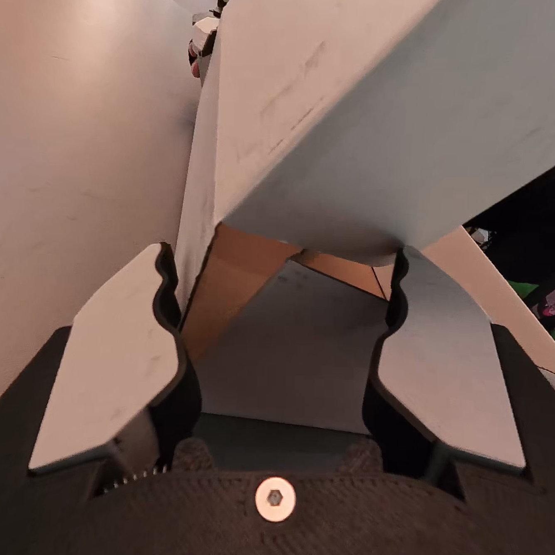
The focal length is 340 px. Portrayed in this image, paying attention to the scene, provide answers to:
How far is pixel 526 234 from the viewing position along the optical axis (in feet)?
1.645

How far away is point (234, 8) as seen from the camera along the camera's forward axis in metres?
0.183

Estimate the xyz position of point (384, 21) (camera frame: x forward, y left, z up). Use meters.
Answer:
(0.068, -0.023, 0.054)

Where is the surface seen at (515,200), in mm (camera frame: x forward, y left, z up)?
(489, -357, 117)

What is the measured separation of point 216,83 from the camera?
0.175m

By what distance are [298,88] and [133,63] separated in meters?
0.367

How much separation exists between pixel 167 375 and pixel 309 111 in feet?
0.224

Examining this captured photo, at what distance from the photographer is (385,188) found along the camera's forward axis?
95 mm

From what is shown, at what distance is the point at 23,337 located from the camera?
0.453 ft

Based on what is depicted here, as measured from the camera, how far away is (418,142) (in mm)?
84

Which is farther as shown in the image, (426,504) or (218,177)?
(218,177)

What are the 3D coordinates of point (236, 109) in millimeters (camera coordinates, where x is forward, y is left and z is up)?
(107, 13, 54)

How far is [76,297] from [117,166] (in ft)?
0.387

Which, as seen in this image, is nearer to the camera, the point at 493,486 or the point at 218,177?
the point at 493,486

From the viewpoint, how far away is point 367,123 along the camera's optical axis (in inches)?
3.05

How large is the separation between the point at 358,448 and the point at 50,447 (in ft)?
0.182

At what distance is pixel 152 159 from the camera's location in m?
0.268

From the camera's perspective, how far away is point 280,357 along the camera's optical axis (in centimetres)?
13.6

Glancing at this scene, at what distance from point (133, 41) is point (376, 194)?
45.0cm

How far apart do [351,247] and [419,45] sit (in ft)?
0.204
